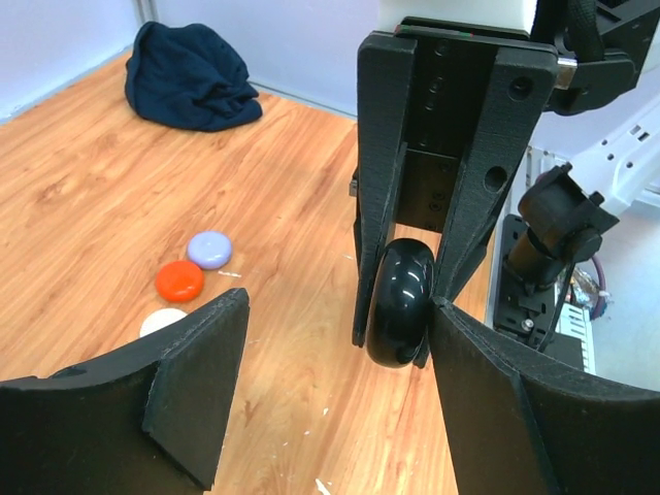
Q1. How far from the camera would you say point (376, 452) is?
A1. 36.2 cm.

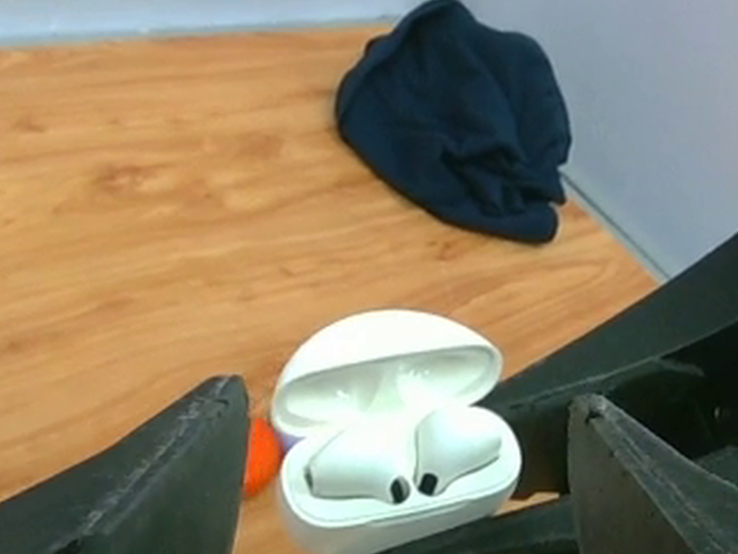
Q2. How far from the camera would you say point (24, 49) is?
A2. 66.1 cm.

